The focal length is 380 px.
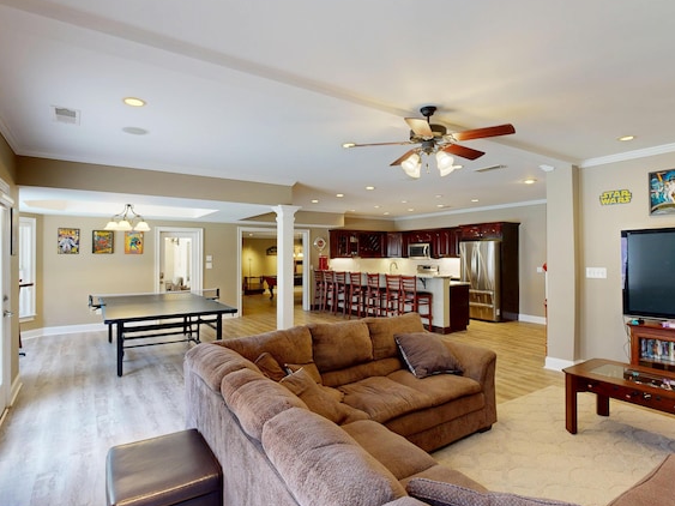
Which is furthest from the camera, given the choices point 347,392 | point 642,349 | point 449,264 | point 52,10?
point 449,264

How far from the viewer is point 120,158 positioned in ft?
13.9

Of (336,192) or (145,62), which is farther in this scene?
(336,192)

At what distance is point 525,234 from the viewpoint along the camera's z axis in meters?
8.03

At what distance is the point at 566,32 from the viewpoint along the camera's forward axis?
1.91 meters

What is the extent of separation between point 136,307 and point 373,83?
4271 mm

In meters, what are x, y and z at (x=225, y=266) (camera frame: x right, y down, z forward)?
(-2.49, 0.31, 8.41)

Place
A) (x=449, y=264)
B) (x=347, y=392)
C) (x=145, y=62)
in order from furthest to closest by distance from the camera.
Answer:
(x=449, y=264), (x=347, y=392), (x=145, y=62)

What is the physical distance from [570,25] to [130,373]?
16.8 feet

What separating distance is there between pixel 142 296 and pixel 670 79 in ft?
22.2

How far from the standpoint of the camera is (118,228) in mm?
5715

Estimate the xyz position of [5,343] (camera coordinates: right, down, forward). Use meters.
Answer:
(-3.01, 0.82, 3.42)

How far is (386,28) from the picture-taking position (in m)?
1.86

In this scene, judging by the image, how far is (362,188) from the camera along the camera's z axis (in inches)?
245

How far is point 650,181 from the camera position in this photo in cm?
398

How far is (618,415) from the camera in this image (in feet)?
10.7

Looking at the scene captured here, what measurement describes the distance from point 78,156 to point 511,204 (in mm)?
7778

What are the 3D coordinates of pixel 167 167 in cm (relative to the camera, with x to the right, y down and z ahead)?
(-207, -104, 458)

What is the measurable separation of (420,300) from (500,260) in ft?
7.31

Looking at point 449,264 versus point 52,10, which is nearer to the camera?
point 52,10

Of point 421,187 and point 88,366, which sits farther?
point 421,187

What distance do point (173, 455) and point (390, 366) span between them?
173 centimetres

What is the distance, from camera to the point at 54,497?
2216 millimetres
